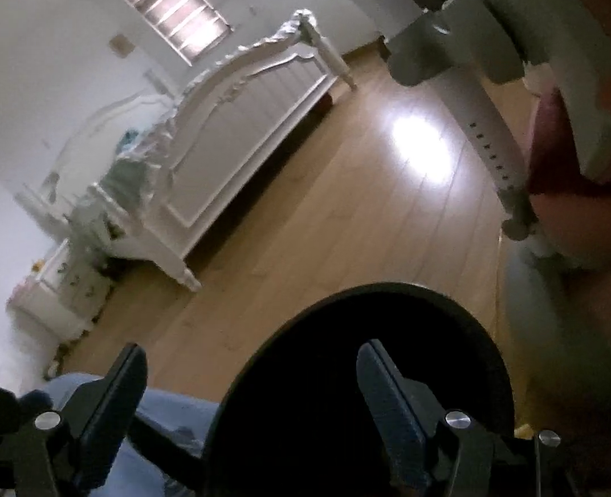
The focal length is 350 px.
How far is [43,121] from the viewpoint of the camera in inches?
100.37

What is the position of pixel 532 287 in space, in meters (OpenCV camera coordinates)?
(0.422, 0.065, 0.550)

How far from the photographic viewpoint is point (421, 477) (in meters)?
0.068

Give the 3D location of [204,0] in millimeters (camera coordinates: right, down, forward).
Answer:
(-972, -2741, 3073)

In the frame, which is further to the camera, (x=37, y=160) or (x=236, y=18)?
(x=236, y=18)

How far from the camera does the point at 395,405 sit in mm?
90

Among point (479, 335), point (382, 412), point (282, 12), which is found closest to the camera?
point (382, 412)

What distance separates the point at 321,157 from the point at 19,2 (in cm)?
324.5

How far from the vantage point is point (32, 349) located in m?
1.965

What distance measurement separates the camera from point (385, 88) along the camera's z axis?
1.954 m

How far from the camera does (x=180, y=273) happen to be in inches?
60.54

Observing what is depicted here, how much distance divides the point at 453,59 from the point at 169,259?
4.678 feet

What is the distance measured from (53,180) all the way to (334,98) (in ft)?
8.554

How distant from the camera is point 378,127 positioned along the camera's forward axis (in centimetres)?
165.7

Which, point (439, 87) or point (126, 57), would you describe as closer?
point (439, 87)

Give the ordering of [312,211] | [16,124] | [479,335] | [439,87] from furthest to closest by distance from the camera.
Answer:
[16,124]
[312,211]
[439,87]
[479,335]

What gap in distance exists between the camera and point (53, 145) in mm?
2639

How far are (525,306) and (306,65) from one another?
2.066m

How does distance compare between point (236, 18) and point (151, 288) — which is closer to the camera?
point (151, 288)

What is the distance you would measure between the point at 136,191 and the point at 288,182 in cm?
77.0

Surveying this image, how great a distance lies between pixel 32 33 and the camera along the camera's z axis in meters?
2.293

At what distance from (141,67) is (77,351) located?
9.755ft

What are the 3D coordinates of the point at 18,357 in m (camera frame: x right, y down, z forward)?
(-1.987, 0.768, 1.789)
